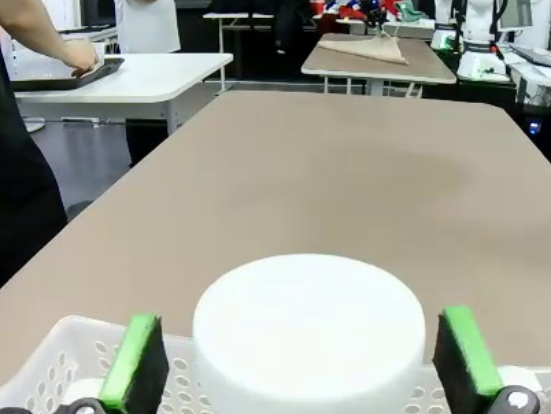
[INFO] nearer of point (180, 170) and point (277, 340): Point (277, 340)
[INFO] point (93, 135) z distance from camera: 373.9cm
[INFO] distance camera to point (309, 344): 10.0cm
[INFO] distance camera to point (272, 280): 12.1cm
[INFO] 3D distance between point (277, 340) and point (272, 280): 2.2cm
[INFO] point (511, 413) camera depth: 8.9cm
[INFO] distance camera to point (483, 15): 171.0cm
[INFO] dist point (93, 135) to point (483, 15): 303.7cm
